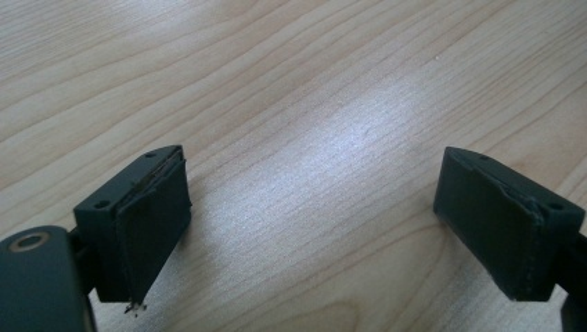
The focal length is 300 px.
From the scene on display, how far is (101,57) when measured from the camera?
0.410ft

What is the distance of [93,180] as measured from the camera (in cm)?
10.3

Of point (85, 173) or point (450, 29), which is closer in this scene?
point (85, 173)

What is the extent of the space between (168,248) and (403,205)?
0.075 m

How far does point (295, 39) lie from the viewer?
13.2 cm

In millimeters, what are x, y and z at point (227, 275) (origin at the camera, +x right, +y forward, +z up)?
(-20, 92, -34)

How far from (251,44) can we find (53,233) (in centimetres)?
10.0

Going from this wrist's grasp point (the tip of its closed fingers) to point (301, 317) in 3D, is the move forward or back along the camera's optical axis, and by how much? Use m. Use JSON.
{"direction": "back", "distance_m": 0.024}

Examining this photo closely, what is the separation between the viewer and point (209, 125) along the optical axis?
113 mm

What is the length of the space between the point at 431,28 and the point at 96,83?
0.480 ft

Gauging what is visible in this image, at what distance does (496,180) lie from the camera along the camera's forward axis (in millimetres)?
70

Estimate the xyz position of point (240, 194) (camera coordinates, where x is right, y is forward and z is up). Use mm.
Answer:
(-18, 103, -10)

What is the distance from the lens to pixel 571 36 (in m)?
0.136

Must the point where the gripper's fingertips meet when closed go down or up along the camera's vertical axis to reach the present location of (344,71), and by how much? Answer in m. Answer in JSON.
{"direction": "up", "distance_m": 0.042}

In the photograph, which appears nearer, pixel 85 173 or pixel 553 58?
pixel 85 173

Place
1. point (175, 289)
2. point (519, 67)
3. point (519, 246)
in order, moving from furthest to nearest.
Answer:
1. point (519, 67)
2. point (175, 289)
3. point (519, 246)

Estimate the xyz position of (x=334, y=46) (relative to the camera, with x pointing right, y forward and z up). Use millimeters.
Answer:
(18, 131, 52)

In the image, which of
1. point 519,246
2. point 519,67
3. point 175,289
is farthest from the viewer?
point 519,67

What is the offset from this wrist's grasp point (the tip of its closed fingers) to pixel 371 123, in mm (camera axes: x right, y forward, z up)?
(20, 4, 18)

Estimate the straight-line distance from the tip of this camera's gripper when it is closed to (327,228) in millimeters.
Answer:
23

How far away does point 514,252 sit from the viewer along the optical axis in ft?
0.211

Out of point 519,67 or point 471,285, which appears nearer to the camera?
point 471,285

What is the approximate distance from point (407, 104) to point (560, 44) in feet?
0.268

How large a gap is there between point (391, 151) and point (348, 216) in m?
0.030

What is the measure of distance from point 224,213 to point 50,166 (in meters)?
0.065

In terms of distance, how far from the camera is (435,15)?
14.0 cm

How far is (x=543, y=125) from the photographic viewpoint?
117 mm
